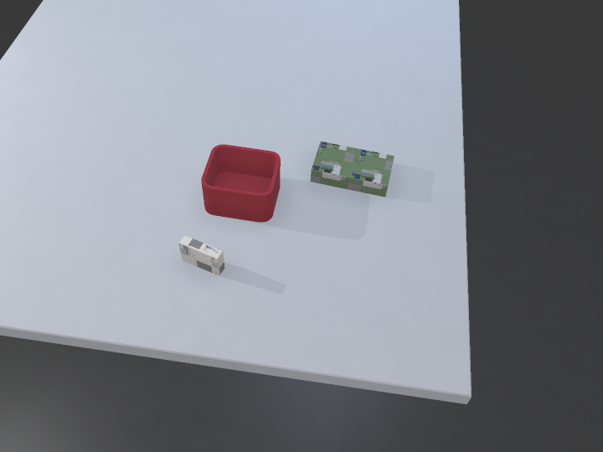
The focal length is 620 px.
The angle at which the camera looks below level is 52 degrees.
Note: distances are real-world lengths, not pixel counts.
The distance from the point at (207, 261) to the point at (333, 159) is 29.2 cm.
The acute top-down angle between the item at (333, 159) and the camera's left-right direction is 14 degrees.
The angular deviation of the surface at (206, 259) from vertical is 1 degree.
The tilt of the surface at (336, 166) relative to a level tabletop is 0 degrees.
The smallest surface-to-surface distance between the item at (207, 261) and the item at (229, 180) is 8.3 cm.
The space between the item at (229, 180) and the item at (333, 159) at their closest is 5.3 cm.
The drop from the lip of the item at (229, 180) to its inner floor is 6.0 cm.
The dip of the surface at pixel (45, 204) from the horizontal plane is 0 degrees.
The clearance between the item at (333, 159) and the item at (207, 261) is 22.6 cm.
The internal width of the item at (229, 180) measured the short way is 8.8 cm.
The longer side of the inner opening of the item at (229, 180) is 10.3 cm.
